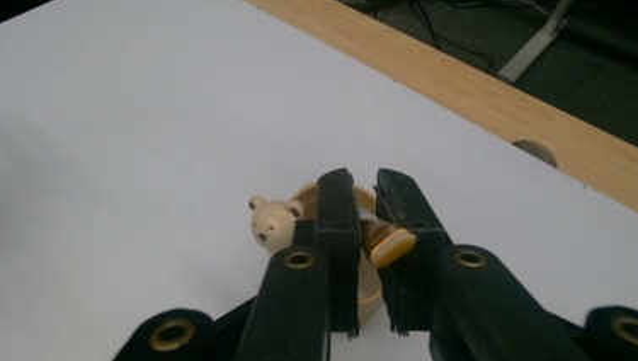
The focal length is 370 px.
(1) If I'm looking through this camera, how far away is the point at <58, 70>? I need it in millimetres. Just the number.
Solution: 392
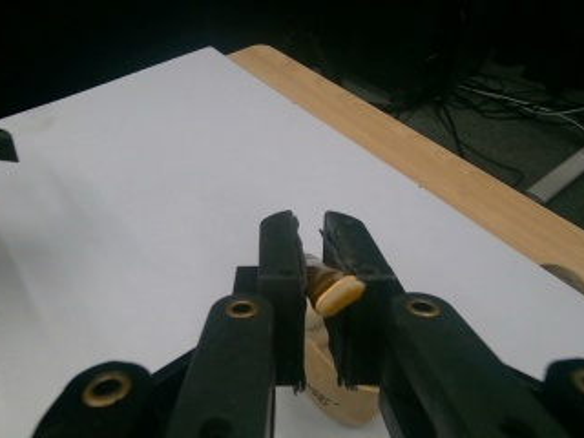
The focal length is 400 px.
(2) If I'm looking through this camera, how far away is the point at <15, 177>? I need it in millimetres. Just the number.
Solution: 406
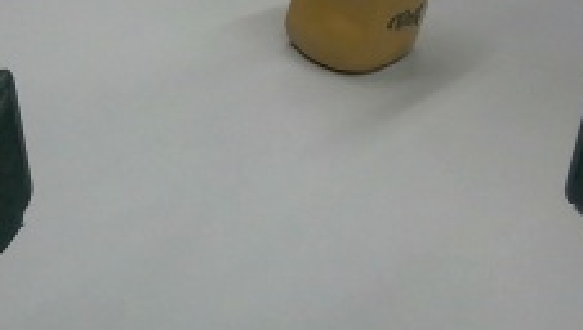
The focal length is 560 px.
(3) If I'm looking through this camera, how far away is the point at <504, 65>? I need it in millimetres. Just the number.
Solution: 354
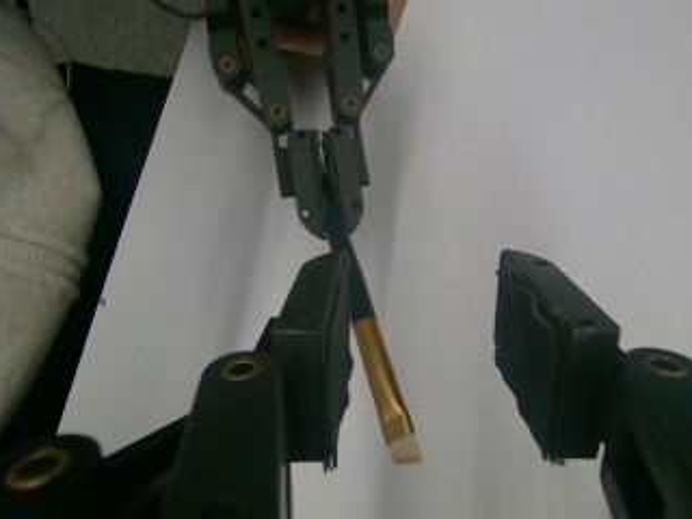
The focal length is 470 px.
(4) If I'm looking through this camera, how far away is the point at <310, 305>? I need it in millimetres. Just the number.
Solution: 79
